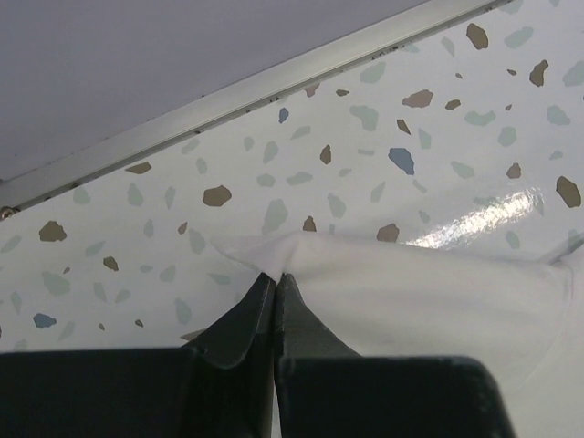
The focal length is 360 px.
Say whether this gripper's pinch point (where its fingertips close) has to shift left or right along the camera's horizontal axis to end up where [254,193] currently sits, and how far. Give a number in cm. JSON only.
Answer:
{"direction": "left", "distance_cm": 2.1}

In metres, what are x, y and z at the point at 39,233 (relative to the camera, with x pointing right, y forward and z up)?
(-0.177, 0.240, -0.008)

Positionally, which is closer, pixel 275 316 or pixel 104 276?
pixel 275 316

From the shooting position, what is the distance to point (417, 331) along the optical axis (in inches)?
8.21

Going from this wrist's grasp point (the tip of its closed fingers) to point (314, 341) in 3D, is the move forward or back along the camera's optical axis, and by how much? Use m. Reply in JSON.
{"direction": "back", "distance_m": 0.070}

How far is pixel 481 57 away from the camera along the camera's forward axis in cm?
23.8

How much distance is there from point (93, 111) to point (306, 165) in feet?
0.47

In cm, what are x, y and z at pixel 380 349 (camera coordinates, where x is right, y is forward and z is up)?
(4.9, 21.0, -7.5)

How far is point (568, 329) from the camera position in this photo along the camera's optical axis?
0.665 feet

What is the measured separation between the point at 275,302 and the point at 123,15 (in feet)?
0.54

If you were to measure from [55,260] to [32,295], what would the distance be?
27 millimetres

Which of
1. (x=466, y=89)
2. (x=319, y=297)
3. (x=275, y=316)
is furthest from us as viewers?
(x=466, y=89)

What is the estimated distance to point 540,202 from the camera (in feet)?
0.72

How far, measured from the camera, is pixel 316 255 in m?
0.21

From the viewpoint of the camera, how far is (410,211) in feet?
0.73

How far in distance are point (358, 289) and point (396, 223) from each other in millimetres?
49

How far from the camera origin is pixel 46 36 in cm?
17.1

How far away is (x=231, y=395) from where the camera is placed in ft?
0.15

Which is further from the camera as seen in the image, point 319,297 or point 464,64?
point 464,64

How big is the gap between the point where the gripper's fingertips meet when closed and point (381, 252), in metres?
0.09

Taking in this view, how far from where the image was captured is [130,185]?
24.1cm

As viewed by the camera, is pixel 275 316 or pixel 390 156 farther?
pixel 390 156

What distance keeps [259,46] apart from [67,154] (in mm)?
156

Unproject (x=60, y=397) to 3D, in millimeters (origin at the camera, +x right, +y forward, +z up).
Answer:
(-21, 31, -15)

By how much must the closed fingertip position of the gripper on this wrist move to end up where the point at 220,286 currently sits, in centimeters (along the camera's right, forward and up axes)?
(-4.1, 7.7, -1.7)

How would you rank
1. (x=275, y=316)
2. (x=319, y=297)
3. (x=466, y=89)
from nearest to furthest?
(x=275, y=316) → (x=319, y=297) → (x=466, y=89)

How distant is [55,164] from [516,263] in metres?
0.31
